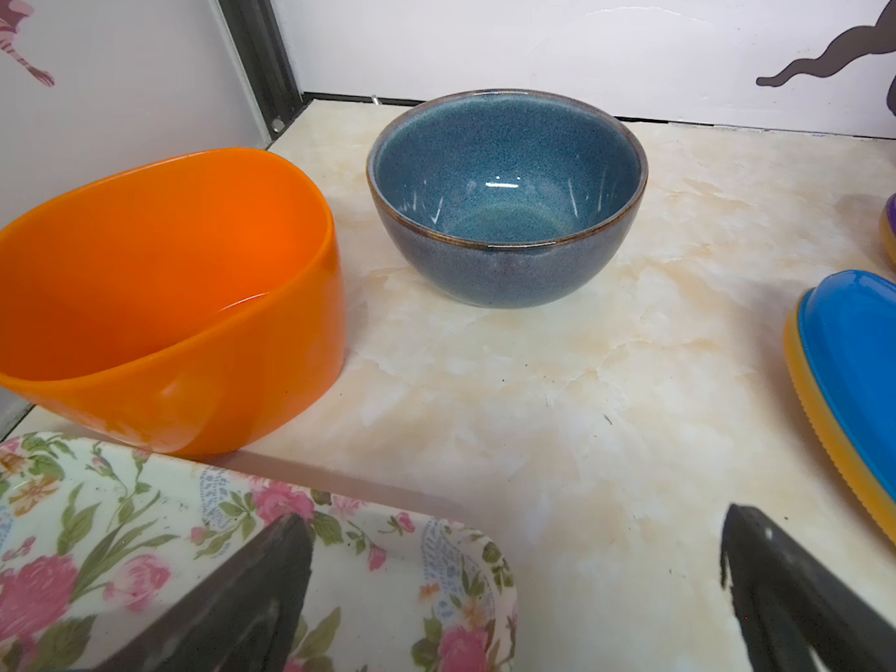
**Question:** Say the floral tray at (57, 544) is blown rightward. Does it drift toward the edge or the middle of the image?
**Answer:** the middle

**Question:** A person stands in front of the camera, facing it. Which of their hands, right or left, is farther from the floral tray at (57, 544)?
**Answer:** left

